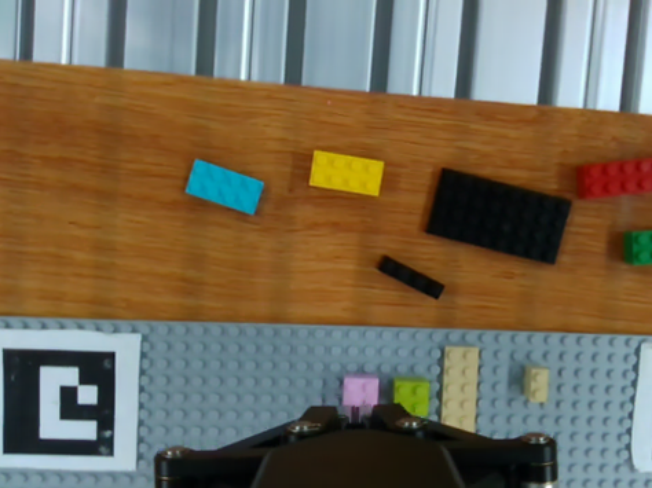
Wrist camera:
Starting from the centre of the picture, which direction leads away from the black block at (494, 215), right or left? Left.
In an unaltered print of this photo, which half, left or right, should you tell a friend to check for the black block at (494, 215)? Right.
